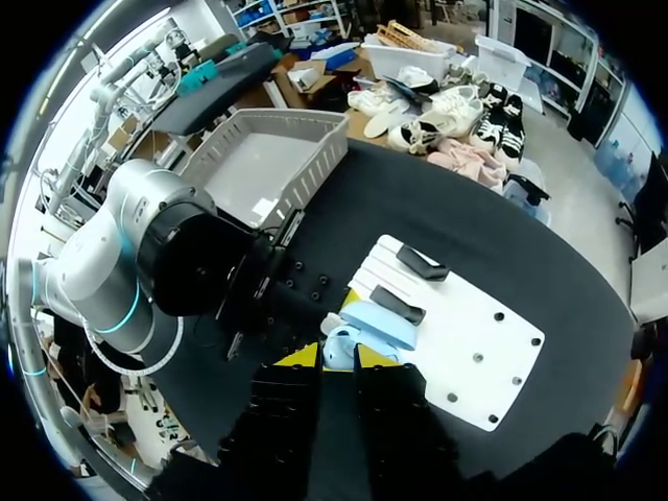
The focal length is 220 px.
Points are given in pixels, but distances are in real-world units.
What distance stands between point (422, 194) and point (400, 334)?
0.893 ft

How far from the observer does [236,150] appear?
47.9cm

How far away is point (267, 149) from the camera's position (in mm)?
444

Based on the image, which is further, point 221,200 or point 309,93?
point 309,93

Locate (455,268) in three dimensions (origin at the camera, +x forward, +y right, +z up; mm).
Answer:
(273, 160, -9)

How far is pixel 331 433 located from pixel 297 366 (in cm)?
24.4

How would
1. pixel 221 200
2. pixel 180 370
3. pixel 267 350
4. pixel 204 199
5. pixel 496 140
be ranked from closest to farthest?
1. pixel 204 199
2. pixel 267 350
3. pixel 180 370
4. pixel 221 200
5. pixel 496 140

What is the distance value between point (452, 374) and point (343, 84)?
1.901m

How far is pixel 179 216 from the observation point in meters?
0.096

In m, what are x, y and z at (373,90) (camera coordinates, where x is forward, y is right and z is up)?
(0.731, 0.149, 0.744)

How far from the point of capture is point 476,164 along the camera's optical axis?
48.5 cm

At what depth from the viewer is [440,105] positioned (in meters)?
0.586

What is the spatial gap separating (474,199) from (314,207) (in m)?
0.265

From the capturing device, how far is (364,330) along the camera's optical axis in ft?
0.398

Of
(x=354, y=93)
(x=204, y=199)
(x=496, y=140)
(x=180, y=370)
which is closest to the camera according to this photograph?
(x=204, y=199)

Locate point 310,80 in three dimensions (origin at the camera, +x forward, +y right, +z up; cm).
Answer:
(120.0, -20.7, 132.9)

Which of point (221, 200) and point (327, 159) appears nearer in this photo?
point (327, 159)

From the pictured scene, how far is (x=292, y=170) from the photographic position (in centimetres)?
40.0

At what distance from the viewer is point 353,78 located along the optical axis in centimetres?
133.1

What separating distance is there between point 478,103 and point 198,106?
135.1cm

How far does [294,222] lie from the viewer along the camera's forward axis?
0.163 m

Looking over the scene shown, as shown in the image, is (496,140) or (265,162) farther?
(496,140)

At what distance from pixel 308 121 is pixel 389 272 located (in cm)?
32.5
